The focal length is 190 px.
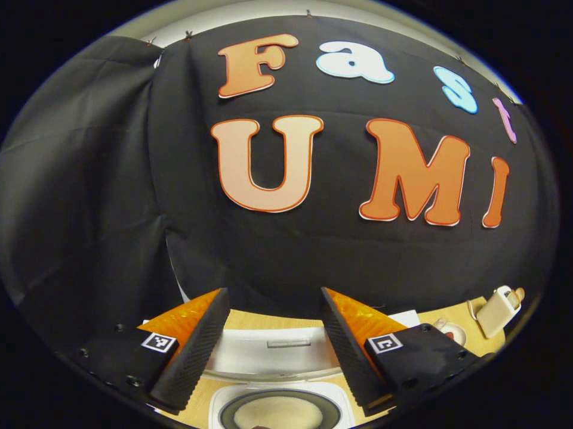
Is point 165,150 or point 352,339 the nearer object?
point 352,339

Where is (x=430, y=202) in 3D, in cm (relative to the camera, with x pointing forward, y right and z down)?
(44.1, 42.3, -4.0)

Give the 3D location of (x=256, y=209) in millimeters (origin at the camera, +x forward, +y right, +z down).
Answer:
(561, -89, -17)

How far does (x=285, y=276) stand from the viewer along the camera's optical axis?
0.607 meters

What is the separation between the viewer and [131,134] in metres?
0.454

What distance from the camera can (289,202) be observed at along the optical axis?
53.4cm

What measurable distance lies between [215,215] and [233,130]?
326 mm

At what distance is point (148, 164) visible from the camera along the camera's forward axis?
55.8 cm

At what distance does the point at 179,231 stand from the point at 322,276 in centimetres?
55.2

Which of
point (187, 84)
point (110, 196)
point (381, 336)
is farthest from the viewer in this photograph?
point (187, 84)

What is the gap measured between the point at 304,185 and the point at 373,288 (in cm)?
44.7

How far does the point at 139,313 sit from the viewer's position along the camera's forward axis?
45.7 cm

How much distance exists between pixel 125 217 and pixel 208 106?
49.9cm

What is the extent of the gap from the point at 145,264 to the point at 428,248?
972 millimetres

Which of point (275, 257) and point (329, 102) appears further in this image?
point (275, 257)

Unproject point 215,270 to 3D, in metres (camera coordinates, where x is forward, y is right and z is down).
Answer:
(0.701, -0.285, 0.259)

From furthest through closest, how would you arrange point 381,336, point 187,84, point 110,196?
point 187,84 > point 110,196 > point 381,336

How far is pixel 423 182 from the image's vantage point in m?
0.429

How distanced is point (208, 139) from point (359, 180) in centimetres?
48.4

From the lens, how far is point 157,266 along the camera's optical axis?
0.594 metres

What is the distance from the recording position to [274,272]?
61.1 cm

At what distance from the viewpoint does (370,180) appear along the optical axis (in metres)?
0.470

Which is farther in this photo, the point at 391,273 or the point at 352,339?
the point at 391,273
